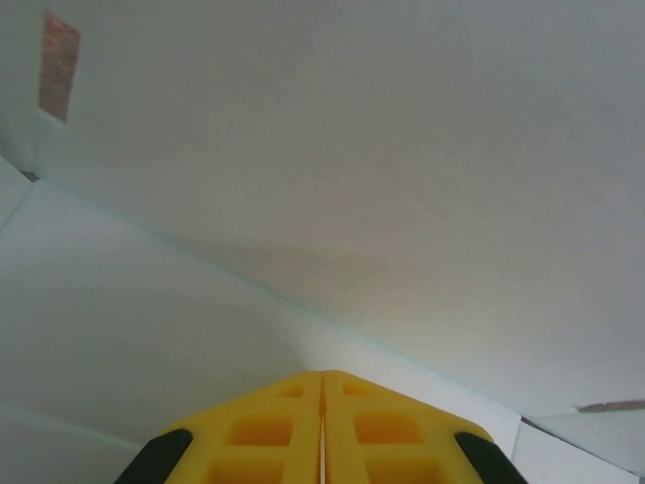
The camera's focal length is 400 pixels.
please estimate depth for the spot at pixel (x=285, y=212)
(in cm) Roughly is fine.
7cm
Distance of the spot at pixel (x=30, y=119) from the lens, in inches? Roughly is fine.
3in
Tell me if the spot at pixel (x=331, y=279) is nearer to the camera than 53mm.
no
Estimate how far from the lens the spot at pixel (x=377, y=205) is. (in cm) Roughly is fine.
7cm
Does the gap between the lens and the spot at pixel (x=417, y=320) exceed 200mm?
no
